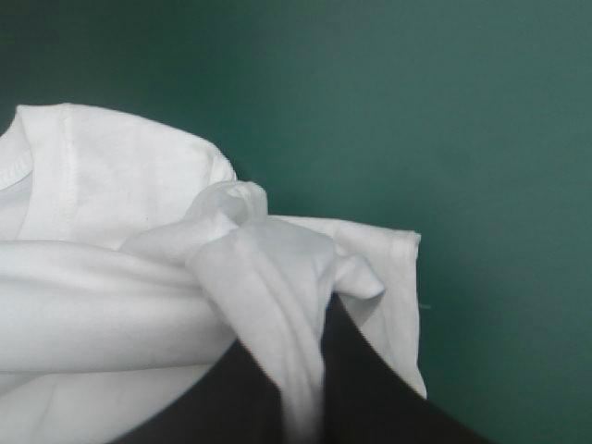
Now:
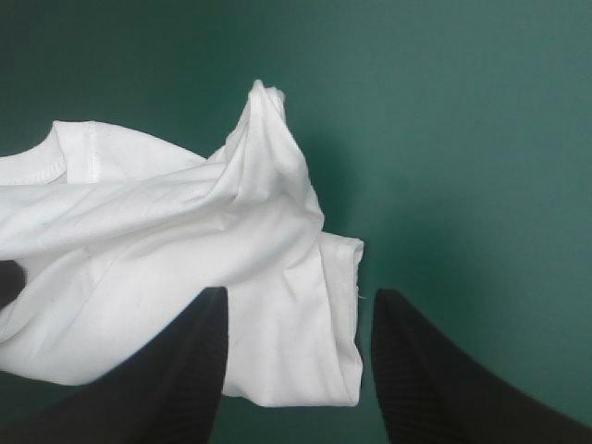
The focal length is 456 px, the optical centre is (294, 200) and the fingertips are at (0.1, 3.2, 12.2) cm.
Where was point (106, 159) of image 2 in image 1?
[85, 149]
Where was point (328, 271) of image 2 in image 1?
[381, 272]
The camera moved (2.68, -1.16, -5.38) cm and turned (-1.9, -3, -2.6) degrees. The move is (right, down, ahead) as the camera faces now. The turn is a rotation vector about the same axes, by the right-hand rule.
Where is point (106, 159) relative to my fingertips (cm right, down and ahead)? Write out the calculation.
Same point in image 1: (85, 149)
Lens distortion: small
With the camera's turn undone = (85, 149) rotated by (1.9, 3, 2.6) degrees = (115, 126)
Parallax in y = 126 − 159 = -33 px
Pixels from centre = 126 − 200 = -74 px
Depth = (focal length × move down − pixels from centre × move ahead) ÷ parallax = (456 × (-1.16) − (-74) × (-5.38)) ÷ (-33) = (-528.96 − 398.12) ÷ (-33) = -927.08 ÷ (-33) = 28.1 cm
Right of the camera = (x − centre x) × depth ÷ focal length = (106 − 294) × 28.1 ÷ 456 = -11.6 cm
Down from the camera = (y − centre y) × depth ÷ focal length = (159 − 200) × 28.1 ÷ 456 = -2.5 cm
From the fingertips = (right, down, depth) − fingertips = (-11.6, -2.5, 28.1) − (0.1, 3.2, 12.2) = (-11.7, -5.7, 15.9) cm
Would the fingertips close on that exact spot? no
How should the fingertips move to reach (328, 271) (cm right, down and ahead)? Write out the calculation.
Same point in image 1: (381, 272)
Lens distortion: small
With the camera's turn undone = (381, 272) rotated by (1.9, 3, 2.6) degrees = (402, 262)
Parallax in x = 402 − 328 = 74 px
Pixels from centre = 402 − 294 = 108 px
Depth = (focal length × move right − pixels from centre × move ahead) ÷ parallax = (456 × 2.68 − 108 × (-5.38)) ÷ 74 = (1222.08 − (-581.04)) ÷ 74 = 1803.12 ÷ 74 = 24.4 cm
Right of the camera = (x − centre x) × depth ÷ focal length = (328 − 294) × 24.4 ÷ 456 = 1.8 cm
Down from the camera = (y − centre y) × depth ÷ focal length = (271 − 200) × 24.4 ÷ 456 = 3.8 cm
From the fingertips = (right, down, depth) − fingertips = (1.8, 3.8, 24.4) − (0.1, 3.2, 12.2) = (1.7, 0.6, 12.2) cm
Would the fingertips close on that exact spot? no
